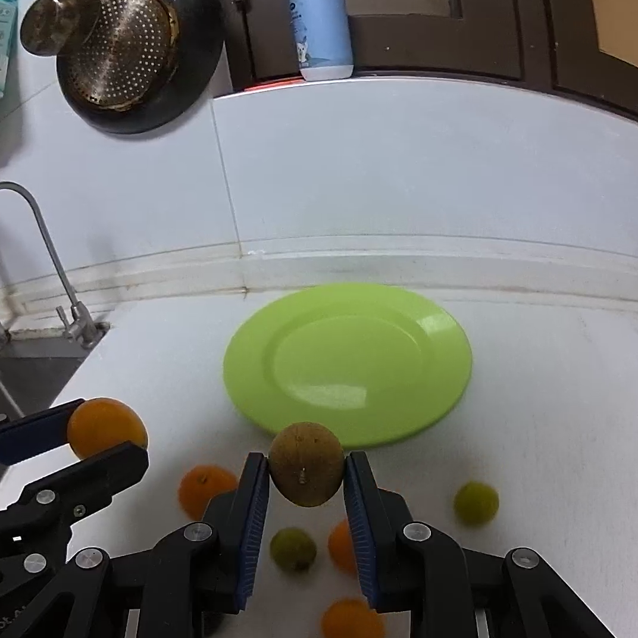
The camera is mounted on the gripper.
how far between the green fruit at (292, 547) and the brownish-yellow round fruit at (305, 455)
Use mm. Roughly 106 millimetres in a straight line.
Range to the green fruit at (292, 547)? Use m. About 0.187 metres.
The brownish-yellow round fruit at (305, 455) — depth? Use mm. Roughly 111 millimetres.
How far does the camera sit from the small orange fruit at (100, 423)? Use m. The depth is 0.132 metres.
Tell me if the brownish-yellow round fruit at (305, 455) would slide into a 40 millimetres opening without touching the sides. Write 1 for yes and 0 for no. 1
